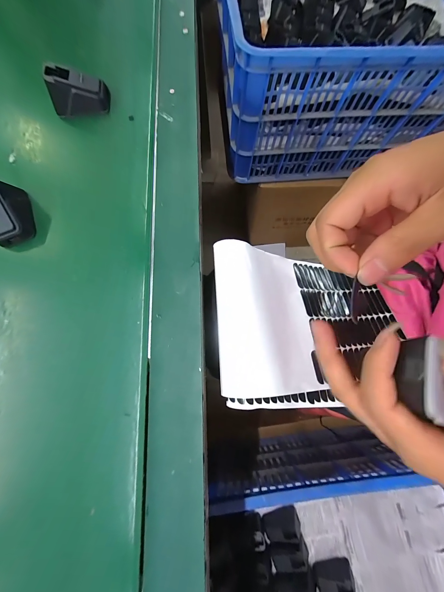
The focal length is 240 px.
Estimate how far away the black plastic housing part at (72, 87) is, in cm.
29.8
